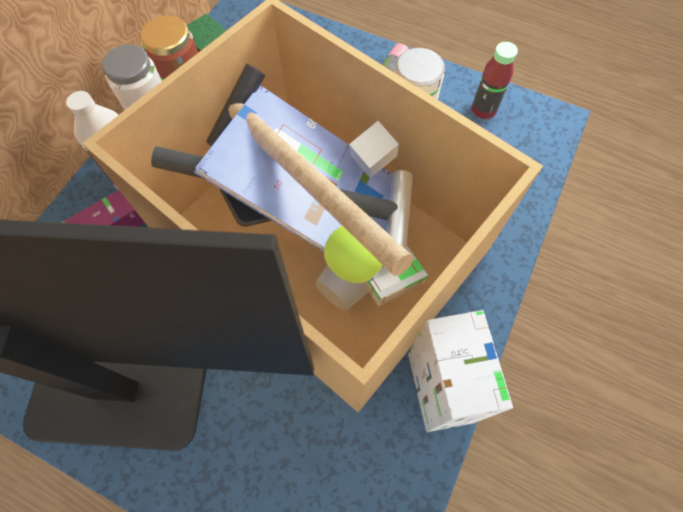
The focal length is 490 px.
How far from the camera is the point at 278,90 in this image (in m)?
0.752

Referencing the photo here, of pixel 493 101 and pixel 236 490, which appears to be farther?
pixel 493 101

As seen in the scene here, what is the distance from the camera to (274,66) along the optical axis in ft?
2.325

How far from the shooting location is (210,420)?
2.074 ft

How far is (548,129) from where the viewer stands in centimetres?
81.3

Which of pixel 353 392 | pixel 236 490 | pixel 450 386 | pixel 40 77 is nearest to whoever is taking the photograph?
pixel 450 386

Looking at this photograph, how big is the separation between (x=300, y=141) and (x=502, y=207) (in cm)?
25.7

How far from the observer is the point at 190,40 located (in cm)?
78.4

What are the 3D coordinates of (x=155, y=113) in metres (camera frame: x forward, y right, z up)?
(0.584, -0.220, 0.169)

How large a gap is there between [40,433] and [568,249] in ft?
4.553

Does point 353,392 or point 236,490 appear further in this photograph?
point 236,490

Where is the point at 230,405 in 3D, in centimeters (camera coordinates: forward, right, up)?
(63.9, -14.5, -19.5)

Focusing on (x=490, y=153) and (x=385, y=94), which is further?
(x=385, y=94)

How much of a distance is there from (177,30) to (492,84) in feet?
1.625

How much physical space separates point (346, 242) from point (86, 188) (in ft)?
1.620

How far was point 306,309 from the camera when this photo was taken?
27.09 inches

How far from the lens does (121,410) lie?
62.8cm

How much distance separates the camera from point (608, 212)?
1.530 meters

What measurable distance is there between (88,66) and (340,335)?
62.4 centimetres

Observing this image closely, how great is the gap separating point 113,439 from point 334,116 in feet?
1.720

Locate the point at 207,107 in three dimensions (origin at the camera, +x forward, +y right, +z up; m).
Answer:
(0.649, -0.176, 0.196)

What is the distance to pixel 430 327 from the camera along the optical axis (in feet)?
1.676

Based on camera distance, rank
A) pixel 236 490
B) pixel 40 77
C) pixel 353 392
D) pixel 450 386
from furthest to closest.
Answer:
pixel 40 77 > pixel 236 490 > pixel 353 392 > pixel 450 386
